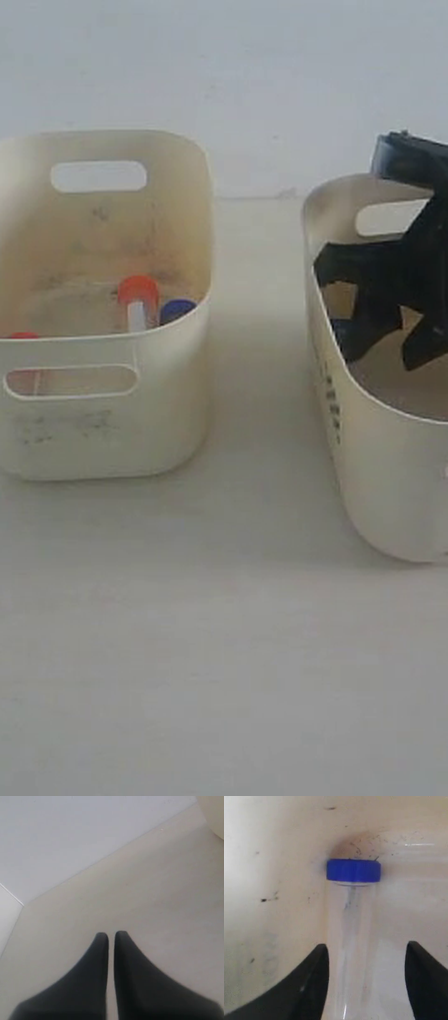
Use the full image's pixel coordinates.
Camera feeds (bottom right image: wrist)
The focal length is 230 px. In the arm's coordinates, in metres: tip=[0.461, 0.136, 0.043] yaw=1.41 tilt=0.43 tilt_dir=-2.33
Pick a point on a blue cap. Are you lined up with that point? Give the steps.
Blue cap: at (353, 870)
Where the gripper would land: (386, 937)
Error right in the image ≈ -0.013 m
Error up in the image ≈ 0.045 m
Image right, in the arm's axes = (cos(yaw), sin(yaw)) = (cos(1.41), sin(1.41)) = (0.160, 0.987)
Image up, in the arm's axes = (-sin(yaw), cos(yaw)) = (-0.987, 0.160)
Move = error right * image right + error up * image up = -0.013 * (0.160, 0.987) + 0.045 * (-0.987, 0.160) = (-0.046, -0.006) m
New position = tip + move = (0.461, 0.136) + (-0.046, -0.006) = (0.415, 0.130) m
Distance to move = sqrt((-0.046)^2 + (-0.006)^2) = 0.046 m
Lined up (within 0.02 m)? 0.046 >= 0.02, so no
